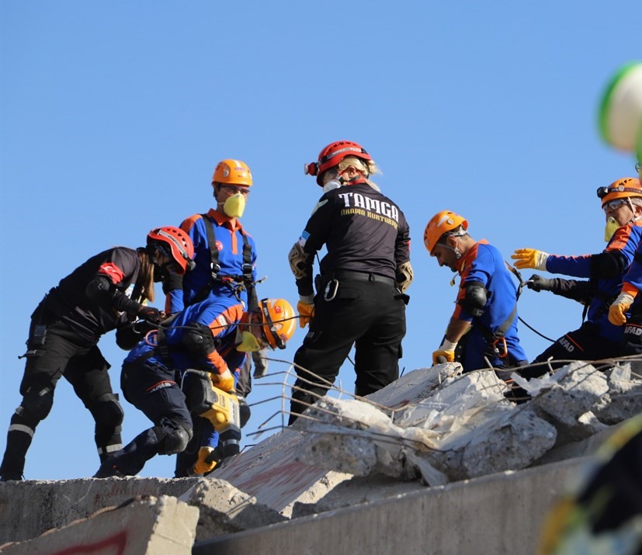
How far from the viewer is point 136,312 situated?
47.4 feet

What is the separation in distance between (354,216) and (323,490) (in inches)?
183

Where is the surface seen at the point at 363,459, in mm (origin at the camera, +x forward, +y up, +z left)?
(7965, -631, -148)

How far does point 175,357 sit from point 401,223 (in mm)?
1800

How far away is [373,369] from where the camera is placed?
13.7 meters

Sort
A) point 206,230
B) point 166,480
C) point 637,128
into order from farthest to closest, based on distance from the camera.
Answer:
point 206,230 → point 166,480 → point 637,128

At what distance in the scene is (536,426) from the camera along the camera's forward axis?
300 inches

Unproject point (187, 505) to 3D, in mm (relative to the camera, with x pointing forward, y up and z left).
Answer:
(6945, -689, 403)

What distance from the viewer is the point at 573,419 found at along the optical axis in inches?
306

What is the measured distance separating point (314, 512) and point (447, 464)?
1.73 feet

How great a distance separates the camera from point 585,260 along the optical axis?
14008 mm

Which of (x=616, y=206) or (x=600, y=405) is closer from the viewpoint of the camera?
(x=600, y=405)

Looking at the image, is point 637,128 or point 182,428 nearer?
point 637,128

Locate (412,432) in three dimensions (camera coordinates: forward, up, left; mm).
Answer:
(8094, -546, -322)

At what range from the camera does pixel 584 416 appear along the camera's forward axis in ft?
25.5

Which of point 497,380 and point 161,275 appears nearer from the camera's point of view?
point 497,380

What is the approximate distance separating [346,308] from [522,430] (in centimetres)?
551

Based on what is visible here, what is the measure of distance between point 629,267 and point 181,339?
10.9ft

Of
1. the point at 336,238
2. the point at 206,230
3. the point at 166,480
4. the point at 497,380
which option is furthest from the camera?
the point at 206,230

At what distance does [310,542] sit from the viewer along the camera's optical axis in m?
6.66

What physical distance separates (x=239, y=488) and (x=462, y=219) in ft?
14.4

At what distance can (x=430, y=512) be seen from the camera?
6172 mm

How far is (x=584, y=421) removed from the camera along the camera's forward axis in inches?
304
